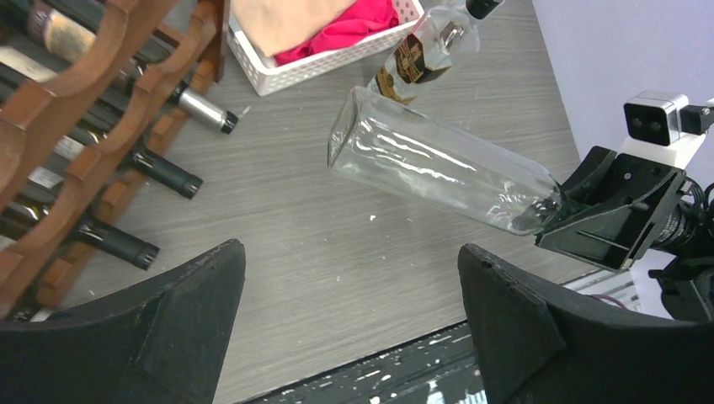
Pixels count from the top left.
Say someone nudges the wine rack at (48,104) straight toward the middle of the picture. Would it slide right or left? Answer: right
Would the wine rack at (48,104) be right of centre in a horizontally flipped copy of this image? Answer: yes
